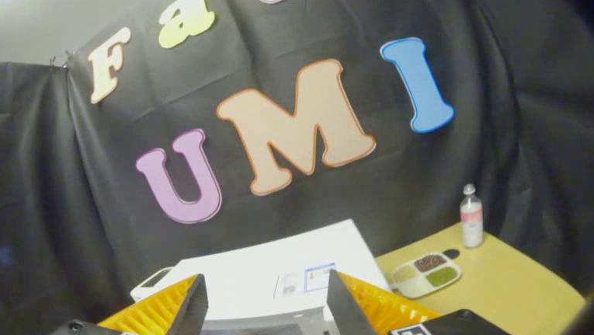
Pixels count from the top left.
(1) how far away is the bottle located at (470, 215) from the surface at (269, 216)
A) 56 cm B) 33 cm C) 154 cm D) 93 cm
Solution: A) 56 cm
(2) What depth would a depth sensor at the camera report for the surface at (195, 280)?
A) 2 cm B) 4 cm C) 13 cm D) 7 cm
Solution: C) 13 cm
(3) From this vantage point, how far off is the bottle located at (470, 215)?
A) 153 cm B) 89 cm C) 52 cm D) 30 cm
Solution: C) 52 cm
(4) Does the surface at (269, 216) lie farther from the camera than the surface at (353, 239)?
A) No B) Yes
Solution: B) Yes
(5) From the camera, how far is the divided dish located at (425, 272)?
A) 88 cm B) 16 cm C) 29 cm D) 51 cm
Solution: D) 51 cm
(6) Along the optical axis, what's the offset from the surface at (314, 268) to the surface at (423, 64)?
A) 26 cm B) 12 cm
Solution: A) 26 cm
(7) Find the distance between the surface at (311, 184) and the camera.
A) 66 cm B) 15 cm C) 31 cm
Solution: A) 66 cm
